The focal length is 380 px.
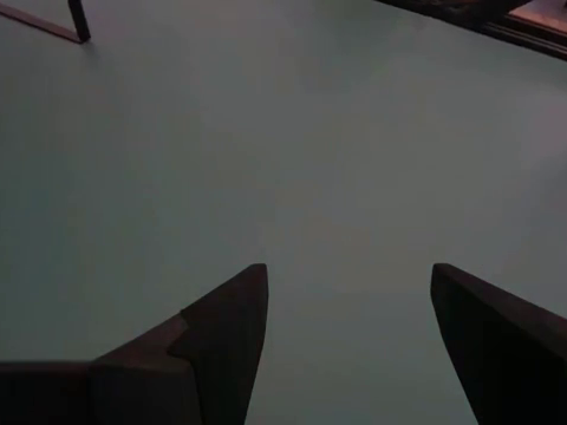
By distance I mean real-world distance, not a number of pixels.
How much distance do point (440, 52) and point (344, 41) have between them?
0.329 feet

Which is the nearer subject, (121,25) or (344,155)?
(344,155)

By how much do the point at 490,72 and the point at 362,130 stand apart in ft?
0.608

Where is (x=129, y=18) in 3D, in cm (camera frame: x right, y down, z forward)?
(-13.5, -17.1, 34.8)

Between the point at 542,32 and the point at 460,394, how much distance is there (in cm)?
44.5

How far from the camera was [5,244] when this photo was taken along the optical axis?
7.73 inches

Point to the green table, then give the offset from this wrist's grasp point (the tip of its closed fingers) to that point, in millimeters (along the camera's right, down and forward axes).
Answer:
[325,131], offset (11, -79, 170)

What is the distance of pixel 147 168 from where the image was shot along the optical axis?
238 mm

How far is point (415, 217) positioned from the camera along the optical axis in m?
0.234

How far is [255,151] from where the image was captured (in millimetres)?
256

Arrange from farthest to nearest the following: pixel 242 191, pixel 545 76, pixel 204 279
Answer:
pixel 545 76
pixel 242 191
pixel 204 279

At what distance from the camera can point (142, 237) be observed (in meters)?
0.207

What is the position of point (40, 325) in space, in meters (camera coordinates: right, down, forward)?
(-0.105, 0.049, 0.173)

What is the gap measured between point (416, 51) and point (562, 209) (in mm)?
209

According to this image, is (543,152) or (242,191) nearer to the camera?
(242,191)

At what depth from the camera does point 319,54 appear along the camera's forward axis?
1.133 feet

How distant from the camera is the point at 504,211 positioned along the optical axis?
0.246m

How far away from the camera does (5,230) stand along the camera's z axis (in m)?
0.202
